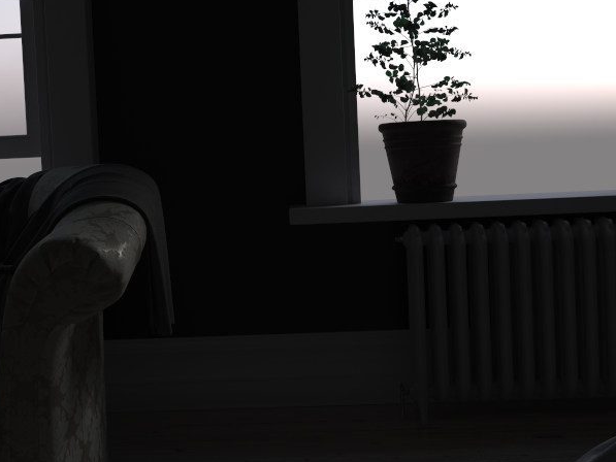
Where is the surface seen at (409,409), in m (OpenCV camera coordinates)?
(0.44, 0.78, 4.09)

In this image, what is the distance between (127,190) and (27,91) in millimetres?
1438

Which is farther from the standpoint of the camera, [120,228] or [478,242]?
[478,242]

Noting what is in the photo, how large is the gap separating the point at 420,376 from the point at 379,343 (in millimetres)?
392

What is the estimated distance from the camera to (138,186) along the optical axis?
2.97 meters

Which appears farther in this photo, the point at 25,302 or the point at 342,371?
the point at 342,371

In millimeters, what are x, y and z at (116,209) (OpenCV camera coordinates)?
(-581, -64, 2737)

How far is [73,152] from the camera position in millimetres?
3974

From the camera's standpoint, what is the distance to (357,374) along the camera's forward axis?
4.18m

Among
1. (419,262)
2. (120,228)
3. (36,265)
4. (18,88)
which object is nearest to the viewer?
(36,265)

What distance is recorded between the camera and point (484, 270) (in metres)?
3.78

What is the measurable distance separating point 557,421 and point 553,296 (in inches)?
20.2

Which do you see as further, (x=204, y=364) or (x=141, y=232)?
(x=204, y=364)

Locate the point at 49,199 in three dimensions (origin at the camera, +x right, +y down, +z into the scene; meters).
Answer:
(-0.90, -0.11, 3.14)

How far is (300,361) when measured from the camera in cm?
418

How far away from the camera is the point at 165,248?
10.4 feet

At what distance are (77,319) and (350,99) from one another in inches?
74.8

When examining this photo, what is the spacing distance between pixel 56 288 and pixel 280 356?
184 cm

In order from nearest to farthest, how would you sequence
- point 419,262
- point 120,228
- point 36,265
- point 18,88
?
1. point 36,265
2. point 120,228
3. point 419,262
4. point 18,88

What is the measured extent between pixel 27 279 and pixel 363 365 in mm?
2042

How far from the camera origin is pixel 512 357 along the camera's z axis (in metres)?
3.83

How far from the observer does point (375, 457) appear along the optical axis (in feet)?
11.4

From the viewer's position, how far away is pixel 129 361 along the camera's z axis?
13.7ft
